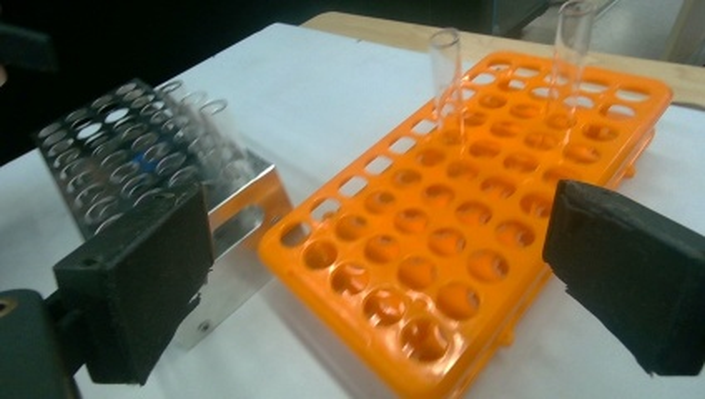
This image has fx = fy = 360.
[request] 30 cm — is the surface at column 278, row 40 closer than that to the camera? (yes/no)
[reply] no
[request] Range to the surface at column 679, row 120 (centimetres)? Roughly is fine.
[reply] It's about 26 cm away.
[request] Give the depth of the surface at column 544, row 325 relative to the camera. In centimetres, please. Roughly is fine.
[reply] 19 cm.
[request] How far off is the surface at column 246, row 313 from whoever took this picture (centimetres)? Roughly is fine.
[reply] The surface at column 246, row 313 sits about 23 cm away.
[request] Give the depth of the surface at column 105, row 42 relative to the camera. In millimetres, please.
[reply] Roughly 598 mm from the viewpoint.
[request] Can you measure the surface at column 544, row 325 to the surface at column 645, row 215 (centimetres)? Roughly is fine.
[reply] That's roughly 14 cm.
